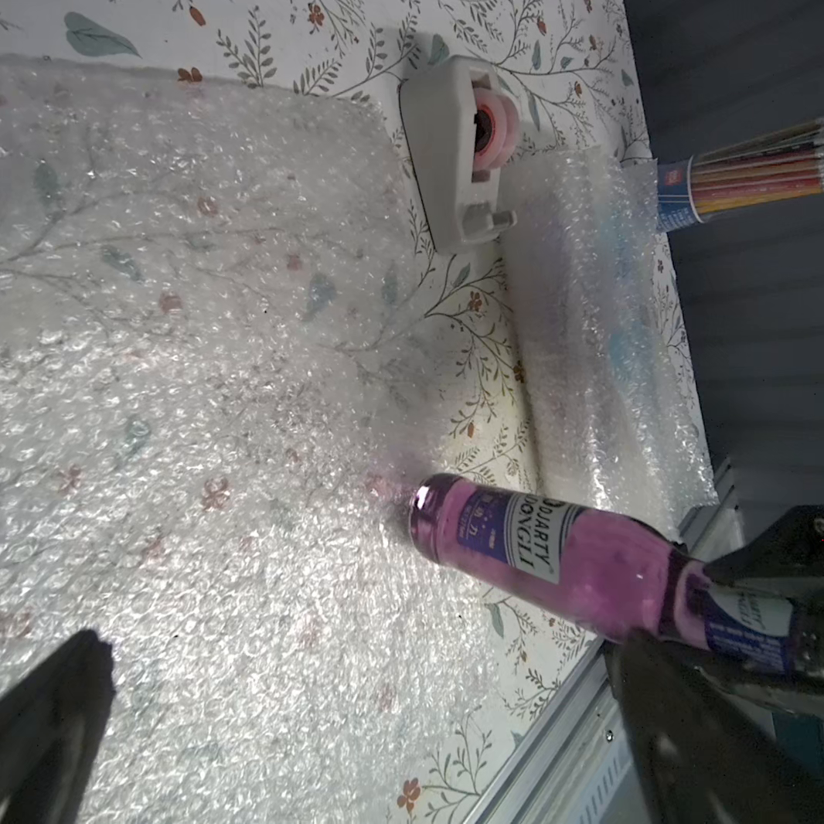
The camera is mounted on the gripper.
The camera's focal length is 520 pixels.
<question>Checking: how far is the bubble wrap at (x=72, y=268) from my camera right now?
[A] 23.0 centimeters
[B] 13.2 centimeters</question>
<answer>A</answer>
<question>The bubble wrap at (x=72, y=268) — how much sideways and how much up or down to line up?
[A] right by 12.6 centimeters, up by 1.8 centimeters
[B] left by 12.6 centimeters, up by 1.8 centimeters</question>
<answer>B</answer>
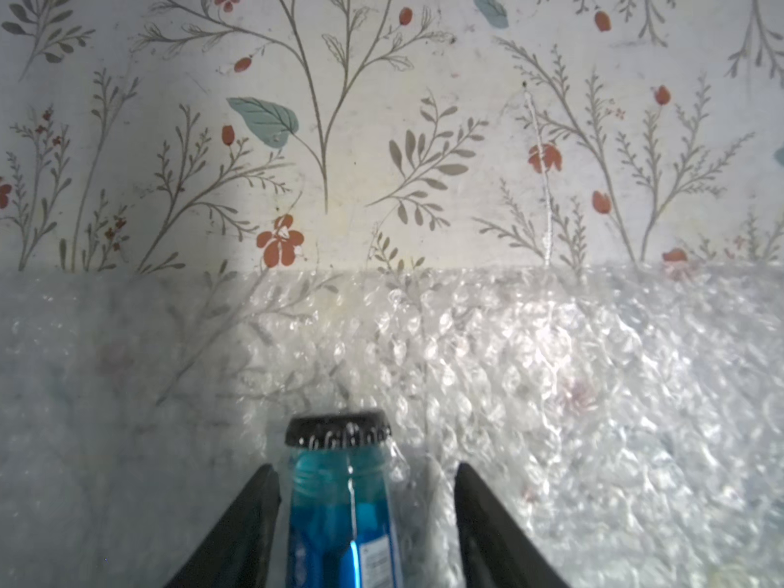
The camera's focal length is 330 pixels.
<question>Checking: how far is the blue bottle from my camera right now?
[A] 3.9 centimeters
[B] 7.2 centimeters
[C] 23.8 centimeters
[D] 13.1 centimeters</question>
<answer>B</answer>
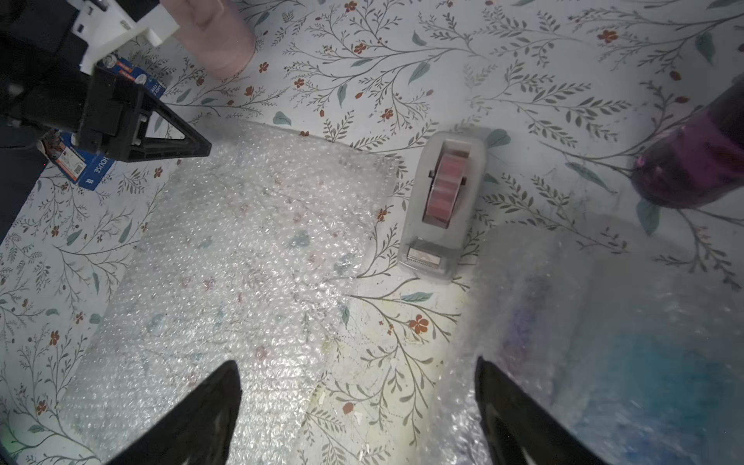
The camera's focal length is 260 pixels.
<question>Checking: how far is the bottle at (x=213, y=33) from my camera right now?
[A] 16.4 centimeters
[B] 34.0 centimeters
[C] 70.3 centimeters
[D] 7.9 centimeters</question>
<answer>B</answer>
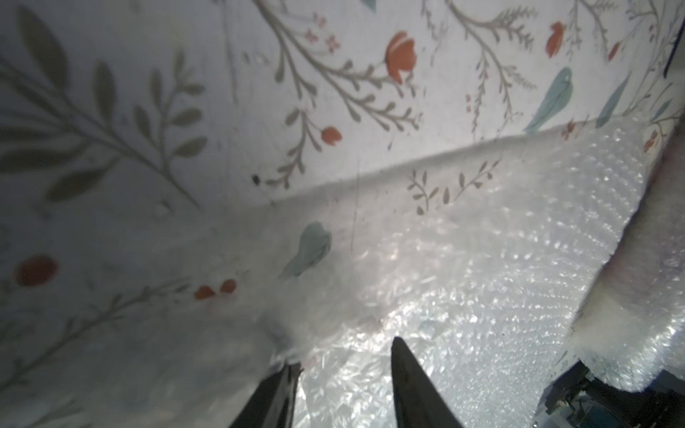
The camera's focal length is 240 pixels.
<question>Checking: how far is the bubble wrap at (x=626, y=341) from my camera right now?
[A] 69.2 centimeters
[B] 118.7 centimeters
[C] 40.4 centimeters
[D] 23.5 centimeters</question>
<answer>D</answer>
